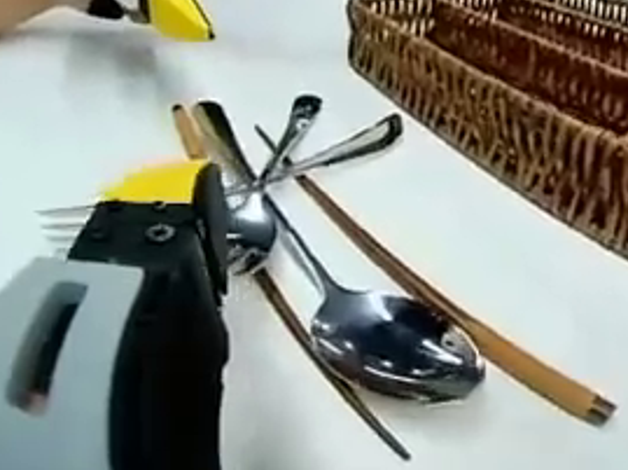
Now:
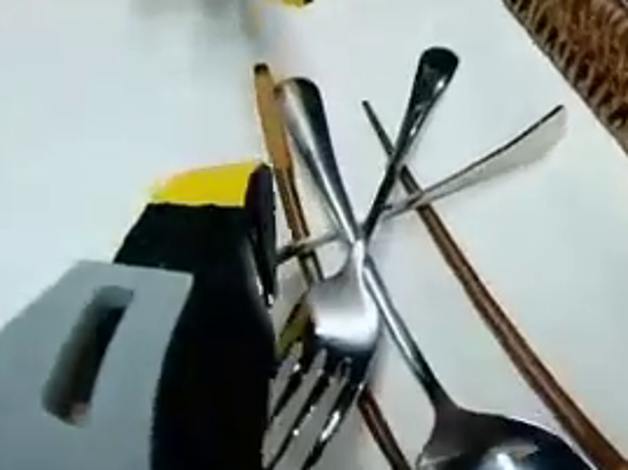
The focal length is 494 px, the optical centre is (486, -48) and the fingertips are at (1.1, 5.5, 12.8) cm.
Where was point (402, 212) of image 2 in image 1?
[286, 177]
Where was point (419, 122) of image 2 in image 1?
[295, 135]
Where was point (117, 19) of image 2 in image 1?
[50, 87]
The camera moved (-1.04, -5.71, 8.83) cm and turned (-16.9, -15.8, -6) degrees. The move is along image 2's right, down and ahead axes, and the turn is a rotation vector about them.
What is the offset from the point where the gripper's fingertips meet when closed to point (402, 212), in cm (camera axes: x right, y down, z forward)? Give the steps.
Same point in image 1: (286, 177)
Lens distortion: large, but it mostly cancels out here
Corrected for the turn = (286, 177) rotated by (16.9, 15.8, 6) degrees = (430, -4)
Shift in y = -4 - 212 = -216 px
Pixels from centre = -4 - (-48) = 44 px
Depth = (focal length * move down - pixels from centre * move ahead) / shift = (494 * (-5.71) - 44 * 8.83) / (-216) = (-2820.74 - 388.52) / (-216) = -3209.26 / (-216) = 14.9 cm
Right of the camera ~ -2.8 cm
Down from the camera ~ 8.8 cm
From the fingertips = (right, down, depth) - fingertips = (-2.8, 8.8, 14.9) - (1.1, 5.5, 12.8) = (-3.9, 3.3, 2.1) cm
If I closed now, would that point be between the fingertips? no
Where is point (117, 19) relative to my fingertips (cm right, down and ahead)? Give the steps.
Same point in image 1: (50, 87)
Lens distortion: too large to triangulate
Depth ~ 21.4 cm
Right of the camera ~ -20.3 cm
Down from the camera ~ 3.7 cm
From the fingertips = (right, down, depth) - fingertips = (-20.3, 3.7, 21.4) - (1.1, 5.5, 12.8) = (-21.4, -1.8, 8.6) cm
If I closed now, would that point be between the fingertips? no
